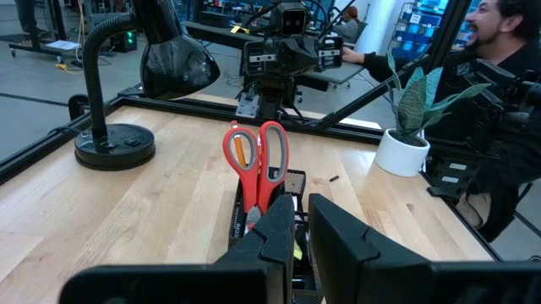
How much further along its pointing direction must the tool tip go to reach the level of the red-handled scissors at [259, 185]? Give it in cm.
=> approximately 17.4 cm
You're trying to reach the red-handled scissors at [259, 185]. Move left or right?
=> left
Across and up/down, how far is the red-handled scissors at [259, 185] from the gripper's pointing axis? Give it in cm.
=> 2.5 cm left; 7.8 cm down
